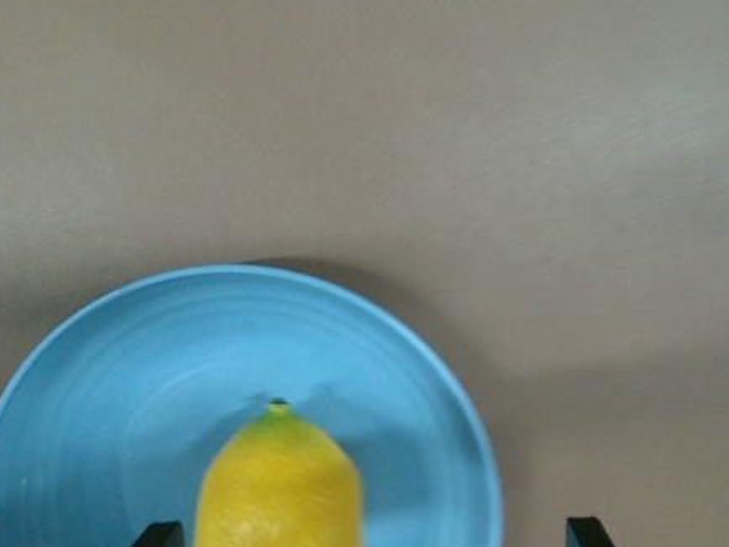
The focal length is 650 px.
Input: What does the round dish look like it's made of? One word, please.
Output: Plastic
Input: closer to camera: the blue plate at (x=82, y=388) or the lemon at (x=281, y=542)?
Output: the lemon
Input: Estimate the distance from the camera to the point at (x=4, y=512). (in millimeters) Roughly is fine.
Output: about 254 mm
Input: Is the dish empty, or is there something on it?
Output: Something is on it
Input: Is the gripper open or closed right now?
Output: It's open
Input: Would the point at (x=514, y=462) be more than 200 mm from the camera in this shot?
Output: yes
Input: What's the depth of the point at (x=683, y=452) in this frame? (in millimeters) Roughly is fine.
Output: about 260 mm
